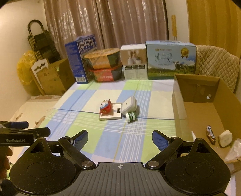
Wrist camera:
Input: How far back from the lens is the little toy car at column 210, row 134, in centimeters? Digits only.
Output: 25.7
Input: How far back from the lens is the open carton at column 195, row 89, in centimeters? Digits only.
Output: 37.0
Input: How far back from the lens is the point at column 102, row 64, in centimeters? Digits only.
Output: 56.8
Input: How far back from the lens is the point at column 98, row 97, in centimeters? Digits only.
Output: 55.2
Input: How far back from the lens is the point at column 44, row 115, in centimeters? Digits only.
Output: 96.2
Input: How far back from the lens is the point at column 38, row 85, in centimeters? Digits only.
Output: 120.0
